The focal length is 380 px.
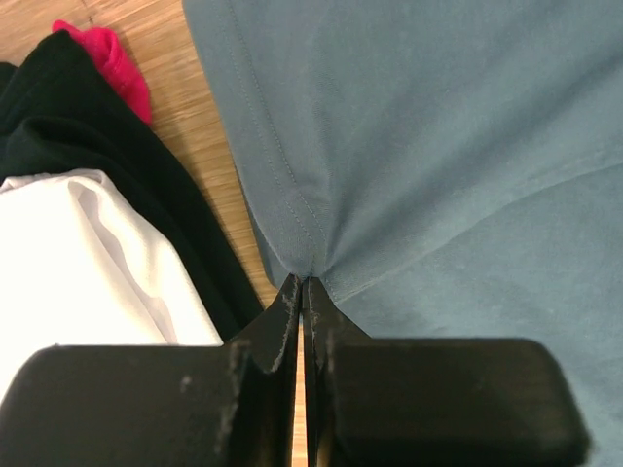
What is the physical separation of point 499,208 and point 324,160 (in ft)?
0.291

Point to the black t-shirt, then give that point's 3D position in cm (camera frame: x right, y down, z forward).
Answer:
(97, 165), at (-9.2, -3.0, 16.3)

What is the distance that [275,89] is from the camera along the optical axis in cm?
18.8

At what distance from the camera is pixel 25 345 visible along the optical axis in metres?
0.175

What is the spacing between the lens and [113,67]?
191 millimetres

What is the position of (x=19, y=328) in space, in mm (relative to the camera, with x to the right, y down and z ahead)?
(-134, 42, 173)

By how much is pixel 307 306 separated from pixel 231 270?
0.129 metres

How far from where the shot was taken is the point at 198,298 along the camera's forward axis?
0.188 m

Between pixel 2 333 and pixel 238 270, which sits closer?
pixel 2 333

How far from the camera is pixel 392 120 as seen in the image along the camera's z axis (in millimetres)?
180

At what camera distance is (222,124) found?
207 mm

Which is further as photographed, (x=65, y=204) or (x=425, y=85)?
(x=425, y=85)

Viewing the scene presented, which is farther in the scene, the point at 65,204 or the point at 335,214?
the point at 335,214

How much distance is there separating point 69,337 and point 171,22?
6.27 inches

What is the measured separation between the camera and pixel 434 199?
185mm

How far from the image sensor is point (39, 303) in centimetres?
16.6

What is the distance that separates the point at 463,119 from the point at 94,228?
163mm

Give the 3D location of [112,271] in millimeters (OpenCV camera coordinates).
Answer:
(-85, 15, 161)
